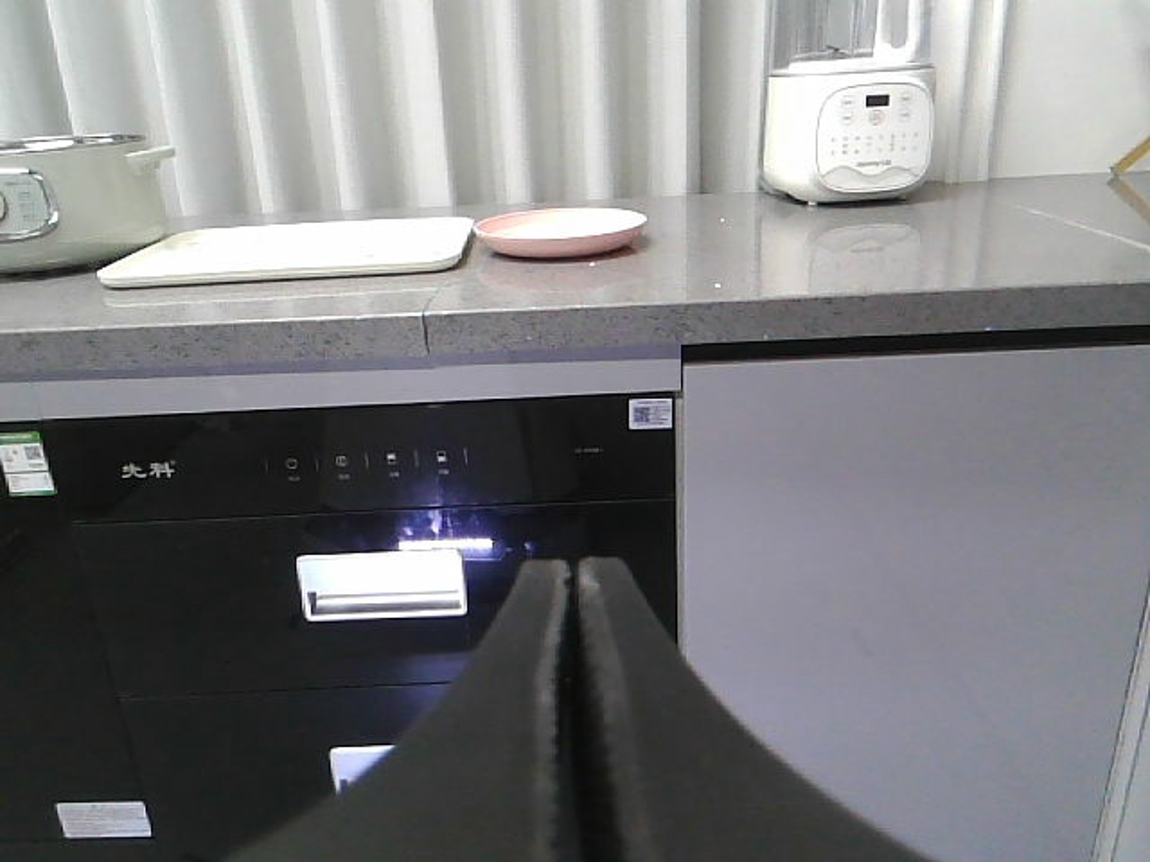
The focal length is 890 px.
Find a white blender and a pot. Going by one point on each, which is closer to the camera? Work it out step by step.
White blender: pixel (849, 115), depth ≈ 110.7 cm
Pot: pixel (81, 202), depth ≈ 98.7 cm
Compare the depths: 98.7 < 110.7
Closer to the camera: pot
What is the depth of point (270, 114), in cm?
134.3
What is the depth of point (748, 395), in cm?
79.4
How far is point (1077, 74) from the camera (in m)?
1.305
